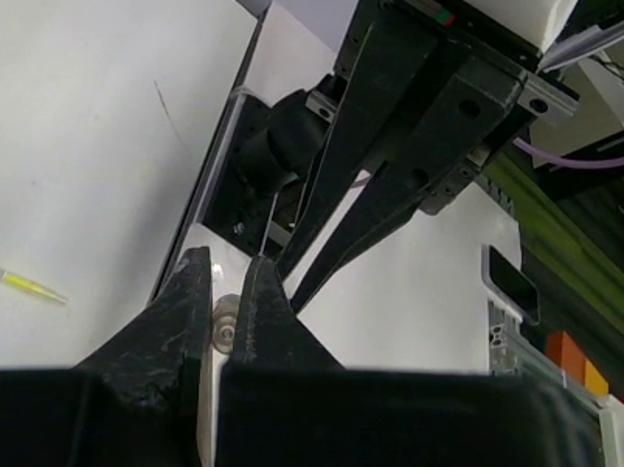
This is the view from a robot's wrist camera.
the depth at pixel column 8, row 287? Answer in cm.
45 cm.
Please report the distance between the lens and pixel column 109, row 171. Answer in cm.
55 cm.
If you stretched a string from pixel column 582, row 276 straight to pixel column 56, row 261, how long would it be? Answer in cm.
333 cm.
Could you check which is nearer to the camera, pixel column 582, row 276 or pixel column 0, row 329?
Pixel column 0, row 329.
